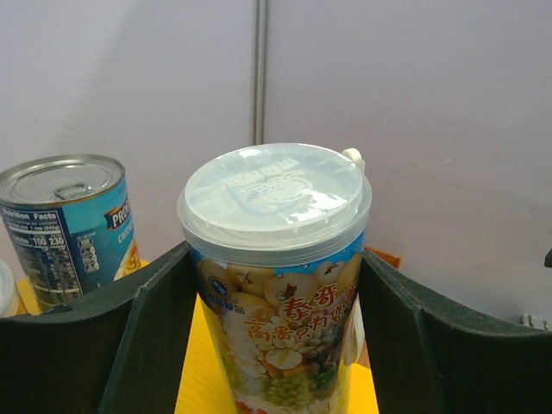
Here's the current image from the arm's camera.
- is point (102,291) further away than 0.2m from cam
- Nope.
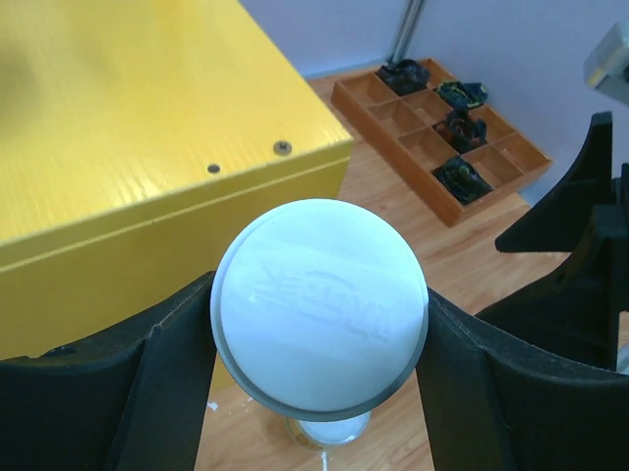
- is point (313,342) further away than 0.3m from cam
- Nope.
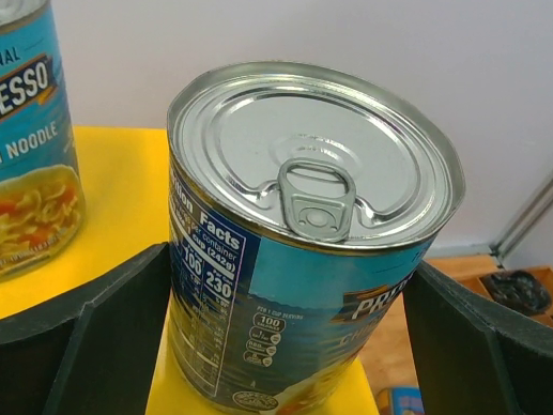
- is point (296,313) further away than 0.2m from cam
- Nope.
